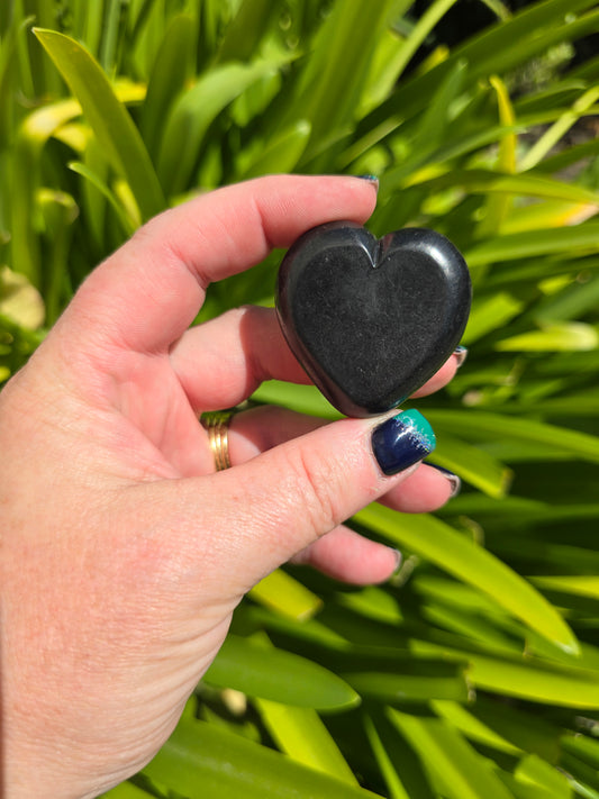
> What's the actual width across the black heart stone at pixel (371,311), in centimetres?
4.2 cm
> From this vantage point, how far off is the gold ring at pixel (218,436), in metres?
0.286 m
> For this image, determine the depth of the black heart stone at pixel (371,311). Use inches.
8.8 in
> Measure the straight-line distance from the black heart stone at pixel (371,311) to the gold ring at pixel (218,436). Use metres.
0.080 m
